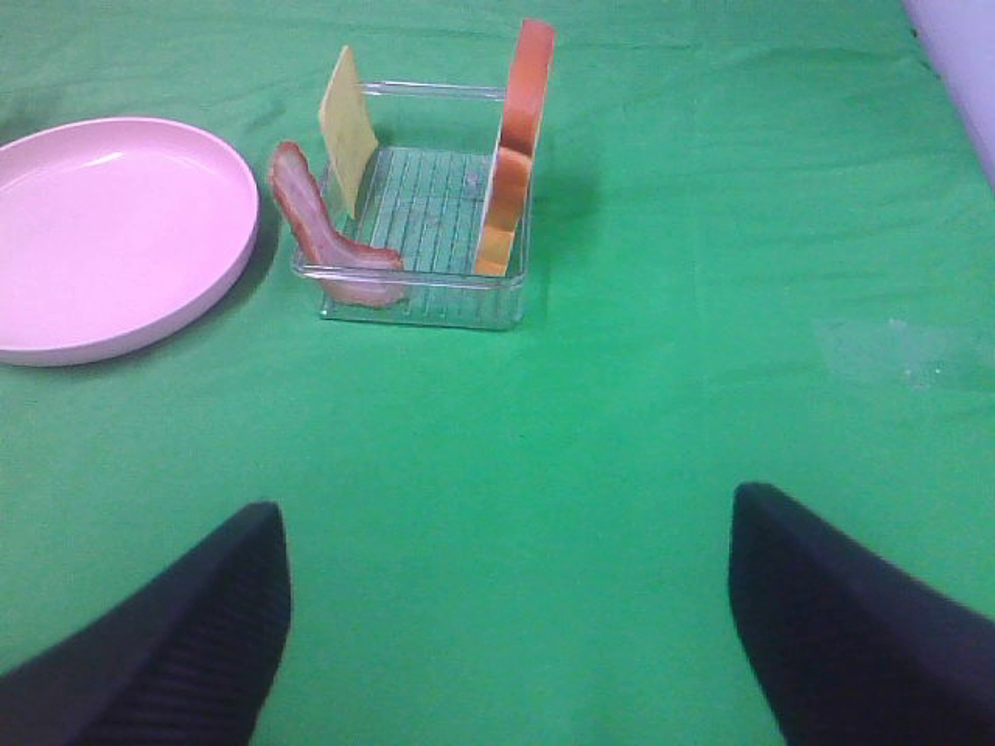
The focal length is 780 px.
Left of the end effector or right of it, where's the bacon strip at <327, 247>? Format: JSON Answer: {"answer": "left"}
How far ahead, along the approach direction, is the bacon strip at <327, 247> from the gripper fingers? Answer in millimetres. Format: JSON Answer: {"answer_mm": 346}
